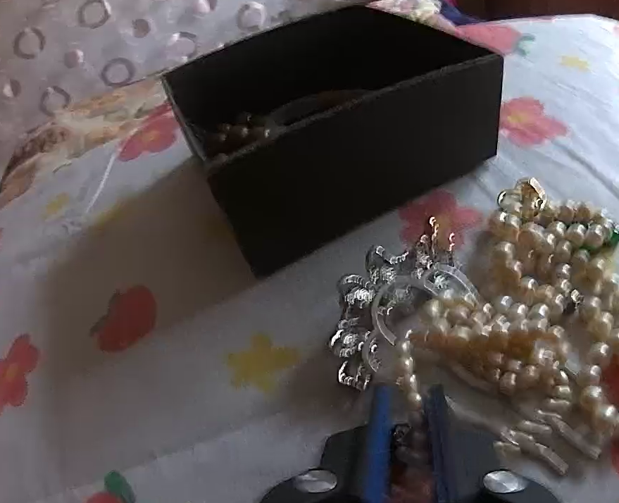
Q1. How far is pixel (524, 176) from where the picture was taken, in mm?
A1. 182 mm.

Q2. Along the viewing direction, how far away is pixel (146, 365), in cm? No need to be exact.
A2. 16 cm.

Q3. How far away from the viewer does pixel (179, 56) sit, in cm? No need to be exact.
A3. 179 cm.

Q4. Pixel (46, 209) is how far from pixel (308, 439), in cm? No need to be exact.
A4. 26 cm.

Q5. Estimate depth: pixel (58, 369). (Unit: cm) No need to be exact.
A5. 17 cm.

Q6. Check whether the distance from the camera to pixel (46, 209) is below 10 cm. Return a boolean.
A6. False

